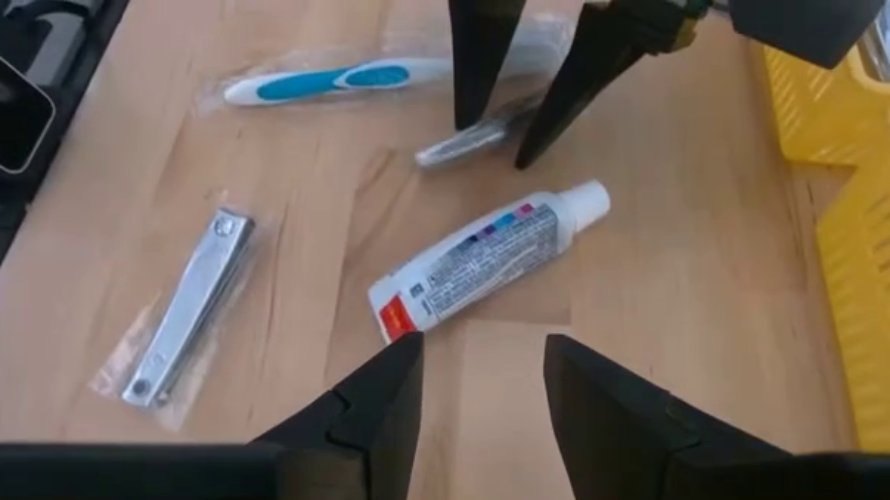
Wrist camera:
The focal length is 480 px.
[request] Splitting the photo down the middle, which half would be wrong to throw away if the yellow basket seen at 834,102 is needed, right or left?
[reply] Right
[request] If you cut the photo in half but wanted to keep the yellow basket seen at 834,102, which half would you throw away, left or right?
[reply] Left
